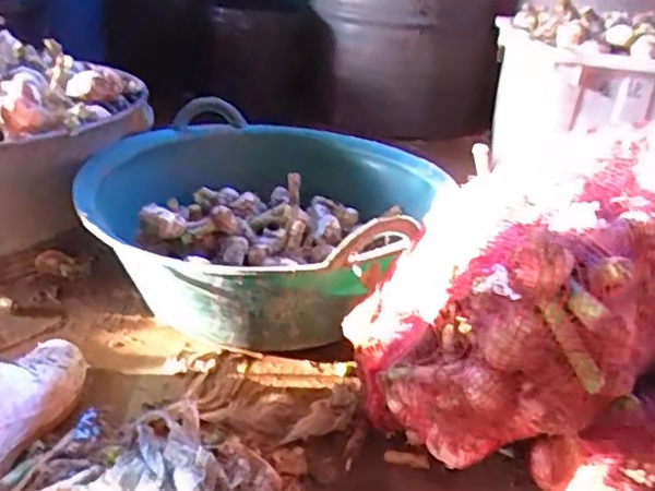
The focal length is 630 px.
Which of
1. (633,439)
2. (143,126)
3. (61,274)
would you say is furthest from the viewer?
(143,126)

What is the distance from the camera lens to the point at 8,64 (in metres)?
1.022

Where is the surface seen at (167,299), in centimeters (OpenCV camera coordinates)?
(-20.0, 6.8, 79.1)

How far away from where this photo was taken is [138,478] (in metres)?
0.544

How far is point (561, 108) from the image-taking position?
4.054 ft

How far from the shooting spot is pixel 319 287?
0.728m

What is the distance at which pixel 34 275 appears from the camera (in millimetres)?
926

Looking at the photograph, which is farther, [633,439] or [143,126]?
[143,126]

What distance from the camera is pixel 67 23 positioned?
1665 mm

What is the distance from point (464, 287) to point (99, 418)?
0.431m

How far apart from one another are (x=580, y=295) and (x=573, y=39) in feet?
2.667

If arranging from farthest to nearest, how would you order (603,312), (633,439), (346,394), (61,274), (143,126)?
(143,126)
(61,274)
(346,394)
(633,439)
(603,312)

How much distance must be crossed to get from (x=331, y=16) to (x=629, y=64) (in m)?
0.864

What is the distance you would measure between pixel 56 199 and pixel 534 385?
2.226 ft

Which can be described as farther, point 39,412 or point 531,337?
point 39,412

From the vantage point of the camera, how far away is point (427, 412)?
0.633 m

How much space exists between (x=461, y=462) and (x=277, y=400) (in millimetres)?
223

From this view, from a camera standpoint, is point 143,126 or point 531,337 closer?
point 531,337

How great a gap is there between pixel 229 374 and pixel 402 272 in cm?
40.2

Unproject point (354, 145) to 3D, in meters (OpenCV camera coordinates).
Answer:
(0.047, -0.175, 1.106)

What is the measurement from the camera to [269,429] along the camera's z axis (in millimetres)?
702

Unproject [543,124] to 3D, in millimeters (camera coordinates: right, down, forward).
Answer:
(455, -255, 1334)

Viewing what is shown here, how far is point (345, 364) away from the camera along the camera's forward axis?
820 mm
